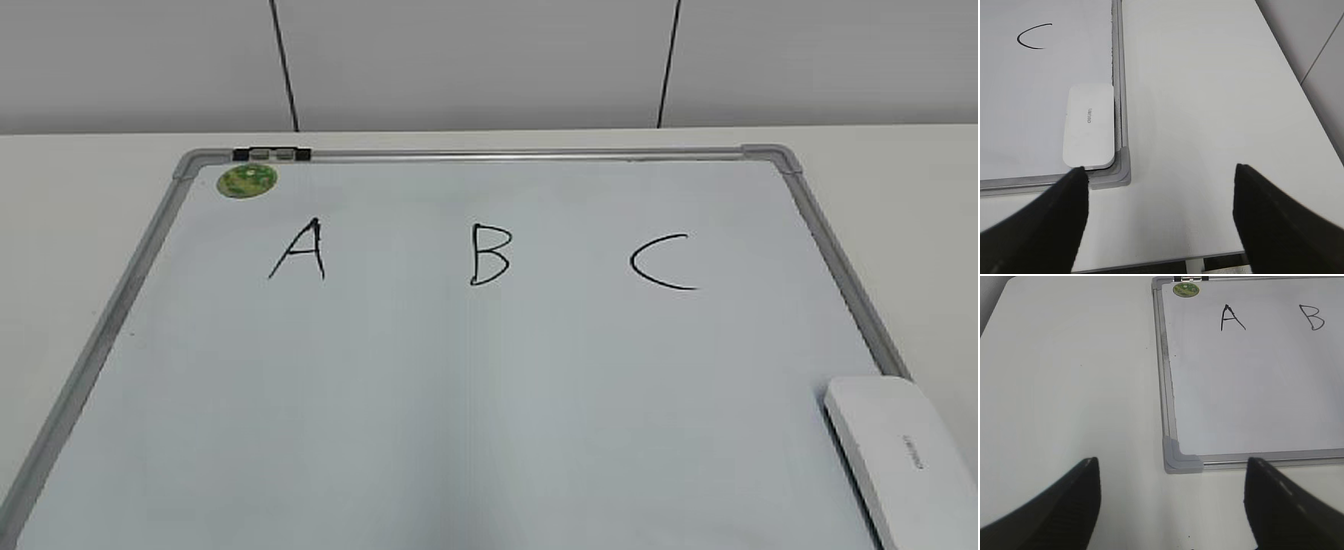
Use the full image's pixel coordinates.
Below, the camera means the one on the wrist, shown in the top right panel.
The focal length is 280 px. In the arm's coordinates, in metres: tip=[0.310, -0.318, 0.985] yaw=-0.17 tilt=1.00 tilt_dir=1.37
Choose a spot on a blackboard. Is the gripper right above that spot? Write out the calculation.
Blackboard: pixel (1026, 102)
Where the gripper would land: (1149, 257)
Error right in the image ≈ -0.175 m
Error up in the image ≈ 0.203 m
Image right, in the arm's axes = (cos(yaw), sin(yaw)) = (cos(-0.17), sin(-0.17)) = (0.986, -0.169)
Image up, in the arm's axes = (-sin(yaw), cos(yaw)) = (0.169, 0.986)
Move = error right × image right + error up × image up = -0.175 × (0.986, -0.169) + 0.203 × (0.169, 0.986) = (-0.138, 0.230) m
New position = tip + move = (0.310, -0.318) + (-0.138, 0.230) = (0.172, -0.088) m
Distance to move = √((-0.138)² + 0.230²) = 0.268 m
Lined up (within 0.02 m)? 0.268 ≥ 0.02, so no
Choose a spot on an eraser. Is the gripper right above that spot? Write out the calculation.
Eraser: pixel (1088, 127)
Where the gripper would land: (1149, 257)
Error right in the image ≈ -0.077 m
Error up in the image ≈ 0.147 m
Image right, in the arm's axes = (cos(yaw), sin(yaw)) = (cos(-0.17), sin(-0.17)) = (0.986, -0.169)
Image up, in the arm's axes = (-sin(yaw), cos(yaw)) = (0.169, 0.986)
Move = error right × image right + error up × image up = -0.077 × (0.986, -0.169) + 0.147 × (0.169, 0.986) = (-0.051, 0.158) m
New position = tip + move = (0.310, -0.318) + (-0.051, 0.158) = (0.259, -0.160) m
Distance to move = √((-0.051)² + 0.158²) = 0.166 m
Lined up (within 0.02 m)? 0.166 ≥ 0.02, so no
